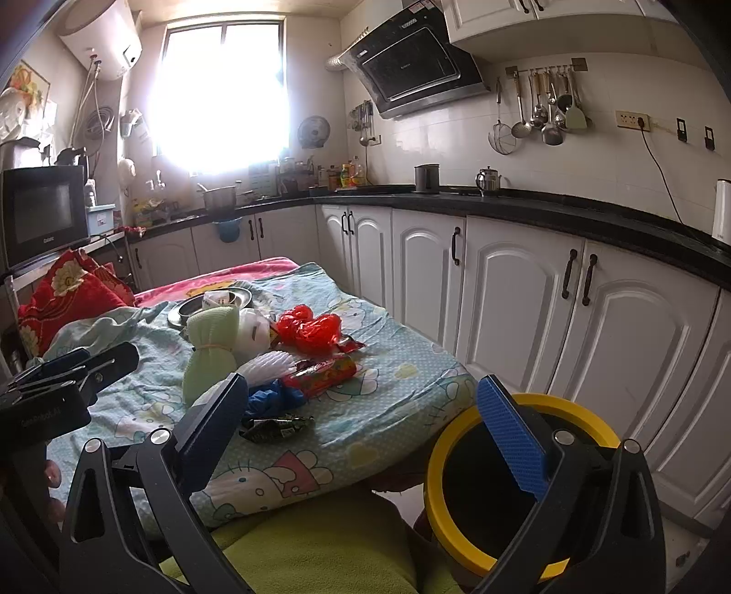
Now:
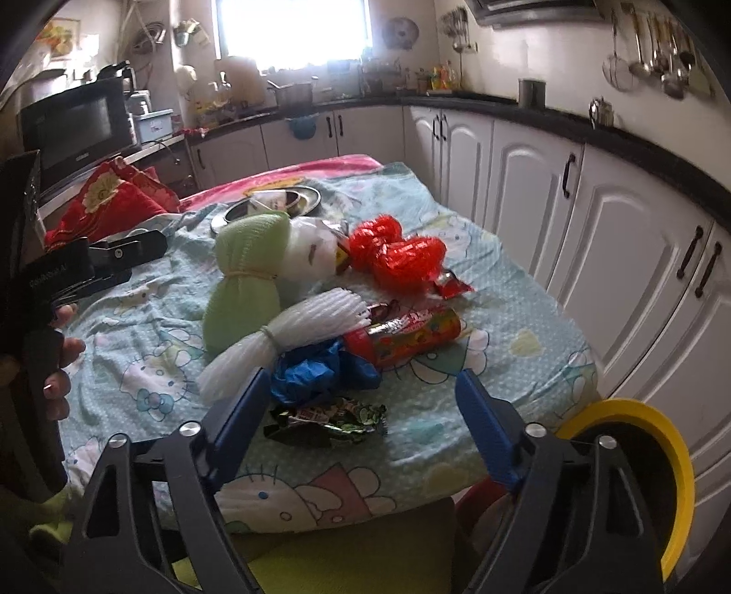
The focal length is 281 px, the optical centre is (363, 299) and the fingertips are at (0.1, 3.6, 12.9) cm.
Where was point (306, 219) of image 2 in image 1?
[248, 309]
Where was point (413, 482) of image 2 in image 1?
[339, 456]
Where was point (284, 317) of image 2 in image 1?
[243, 368]
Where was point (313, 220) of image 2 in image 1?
[252, 310]
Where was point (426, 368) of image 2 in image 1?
[337, 393]
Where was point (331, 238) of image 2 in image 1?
[265, 322]
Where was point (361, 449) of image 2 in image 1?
[301, 440]
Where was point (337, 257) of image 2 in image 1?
[270, 336]
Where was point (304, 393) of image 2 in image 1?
[261, 406]
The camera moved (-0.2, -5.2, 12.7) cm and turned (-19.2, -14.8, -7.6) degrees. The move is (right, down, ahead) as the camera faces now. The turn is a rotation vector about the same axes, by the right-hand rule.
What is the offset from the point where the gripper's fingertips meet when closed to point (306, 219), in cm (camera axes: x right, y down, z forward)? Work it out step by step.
In image 1: (248, 309)
Lens distortion: too large to triangulate
Depth by eye ≈ 25.9 cm
Right of the camera ≈ -5.5 cm
Down from the camera ≈ -7.7 cm
Offset = (right, down, depth) − fingertips = (-5.5, -7.7, 25.9) − (0.1, 3.6, 12.9) = (-5.6, -11.3, 13.0) cm
Between the fingers? no
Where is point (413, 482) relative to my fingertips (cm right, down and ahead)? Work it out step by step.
In image 1: (339, 456)
Lens distortion: large, but it has little effect on this depth
Corrected for the turn = (339, 456) rotated by (19.2, 14.8, 7.6) degrees = (399, 349)
Parallax in y = 349 − 482 = -133 px
Pixels from centre = 349 − 299 = 50 px
Depth = (focal length × move down − pixels from centre × move ahead) ÷ parallax = (281 × (-5.2) − 50 × 12.7) ÷ (-133) = (-1461.2 − 635) ÷ (-133) = -2096.2 ÷ (-133) = 15.8 cm
Right of the camera ≈ 3.4 cm
Down from the camera ≈ 12.3 cm
Offset = (right, down, depth) − fingertips = (3.4, 12.3, 15.8) − (0.1, 3.6, 12.9) = (3.3, 8.7, 2.9) cm
Between the fingers? no
